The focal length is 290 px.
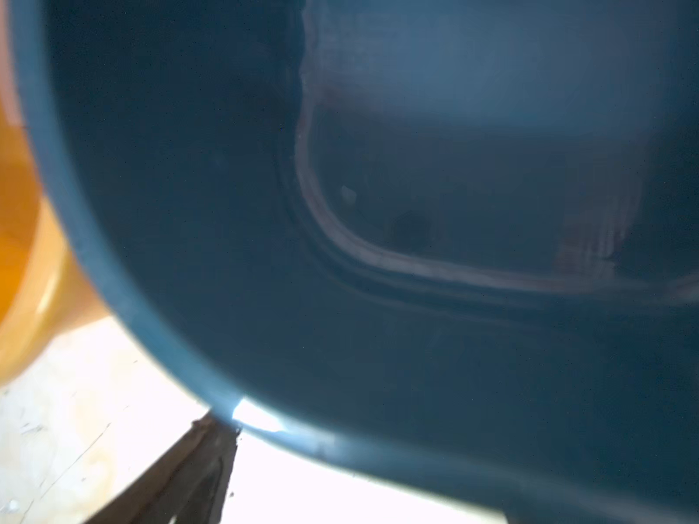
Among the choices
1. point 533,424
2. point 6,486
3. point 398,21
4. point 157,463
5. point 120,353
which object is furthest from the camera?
point 6,486

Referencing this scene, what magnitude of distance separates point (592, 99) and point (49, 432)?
25.4cm

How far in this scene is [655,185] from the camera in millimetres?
81

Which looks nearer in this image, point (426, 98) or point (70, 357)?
point (426, 98)

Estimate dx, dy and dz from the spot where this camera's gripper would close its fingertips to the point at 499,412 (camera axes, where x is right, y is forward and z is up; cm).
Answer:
(1.8, -5.6, 3.0)

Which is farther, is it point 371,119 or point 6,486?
point 6,486

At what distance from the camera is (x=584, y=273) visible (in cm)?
8.6

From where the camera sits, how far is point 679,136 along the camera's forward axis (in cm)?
7.9

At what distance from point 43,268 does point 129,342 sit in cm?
9.8

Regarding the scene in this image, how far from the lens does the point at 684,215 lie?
0.080m

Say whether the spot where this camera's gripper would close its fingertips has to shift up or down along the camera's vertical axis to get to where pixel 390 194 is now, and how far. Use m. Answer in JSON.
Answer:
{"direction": "up", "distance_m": 0.070}

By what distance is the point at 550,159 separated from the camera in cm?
8.6

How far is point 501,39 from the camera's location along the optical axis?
86 mm

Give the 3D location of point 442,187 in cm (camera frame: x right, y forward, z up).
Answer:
(3.0, 9.3, 2.2)

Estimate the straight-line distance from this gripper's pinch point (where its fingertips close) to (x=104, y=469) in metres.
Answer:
0.131

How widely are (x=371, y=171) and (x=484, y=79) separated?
42mm

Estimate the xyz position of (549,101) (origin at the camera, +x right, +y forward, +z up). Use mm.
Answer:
(59, 85, 44)

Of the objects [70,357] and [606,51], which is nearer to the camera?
[606,51]

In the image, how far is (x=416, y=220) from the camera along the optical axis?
9.5 centimetres

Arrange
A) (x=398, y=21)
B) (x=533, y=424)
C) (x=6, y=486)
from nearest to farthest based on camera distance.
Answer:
(x=533, y=424) < (x=398, y=21) < (x=6, y=486)

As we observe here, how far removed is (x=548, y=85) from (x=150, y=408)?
0.616ft

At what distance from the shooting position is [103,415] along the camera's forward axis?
0.450ft

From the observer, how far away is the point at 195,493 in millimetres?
82

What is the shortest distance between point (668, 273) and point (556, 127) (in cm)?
4.9

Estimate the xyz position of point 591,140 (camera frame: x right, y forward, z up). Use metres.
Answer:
(0.070, 0.083, 0.033)

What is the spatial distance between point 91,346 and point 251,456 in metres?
0.087

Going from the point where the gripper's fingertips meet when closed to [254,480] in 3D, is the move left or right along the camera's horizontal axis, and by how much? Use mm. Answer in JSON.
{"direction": "left", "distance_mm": 41}
